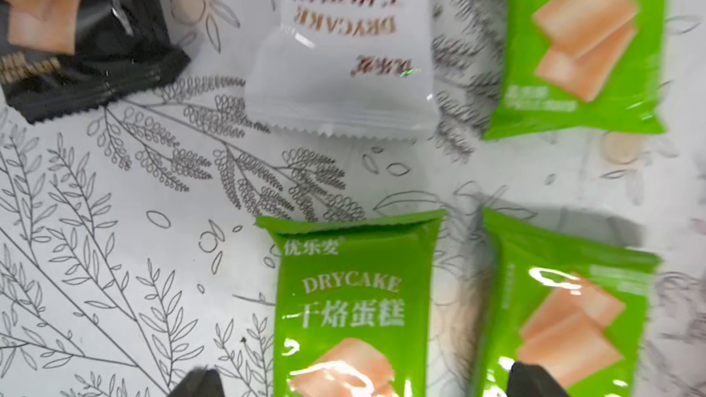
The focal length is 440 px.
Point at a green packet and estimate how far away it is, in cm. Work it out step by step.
Position in the image: (571, 318)
Endpoints: (479, 348), (633, 379)
Size in the image = √((633 - 479)² + (379 - 348)²) = 157 px
Actual size ≈ 4.5 cm
Distance = focal length × actual size / size in the image = 440 × 4.5 / 157 = 12.6 cm
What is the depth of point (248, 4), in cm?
13.5
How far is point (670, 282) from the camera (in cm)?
14.2
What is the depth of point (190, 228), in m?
0.139
